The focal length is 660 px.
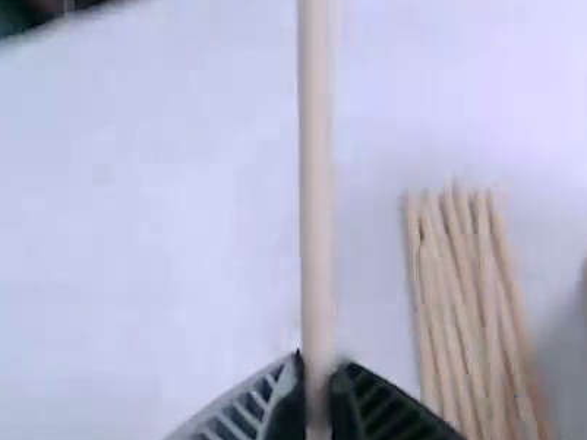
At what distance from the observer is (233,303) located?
30.9cm

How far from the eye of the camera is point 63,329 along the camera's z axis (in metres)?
0.330

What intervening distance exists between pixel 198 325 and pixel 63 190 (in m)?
0.116

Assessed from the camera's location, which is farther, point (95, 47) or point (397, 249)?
point (95, 47)

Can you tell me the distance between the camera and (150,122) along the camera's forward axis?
14.58 inches

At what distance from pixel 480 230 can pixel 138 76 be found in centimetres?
21.3

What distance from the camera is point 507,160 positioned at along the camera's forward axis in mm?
301

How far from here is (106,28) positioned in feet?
1.335

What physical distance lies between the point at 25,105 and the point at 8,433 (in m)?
0.187

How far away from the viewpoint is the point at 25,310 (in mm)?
342

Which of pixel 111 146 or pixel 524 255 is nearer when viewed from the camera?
pixel 524 255

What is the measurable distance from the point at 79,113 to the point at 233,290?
149 millimetres

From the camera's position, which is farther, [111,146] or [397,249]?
[111,146]

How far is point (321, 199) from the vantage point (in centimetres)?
12.6

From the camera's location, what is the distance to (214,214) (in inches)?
13.17

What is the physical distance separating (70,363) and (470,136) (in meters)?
0.218

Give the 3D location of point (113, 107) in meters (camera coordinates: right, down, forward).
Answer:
(-0.099, -0.062, 0.382)

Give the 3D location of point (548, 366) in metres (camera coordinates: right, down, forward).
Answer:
(0.102, 0.059, 0.256)

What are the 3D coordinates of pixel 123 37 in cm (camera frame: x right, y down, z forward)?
(-9.7, -10.5, 40.0)

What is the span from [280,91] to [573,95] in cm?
14.7

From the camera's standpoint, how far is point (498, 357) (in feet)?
0.858
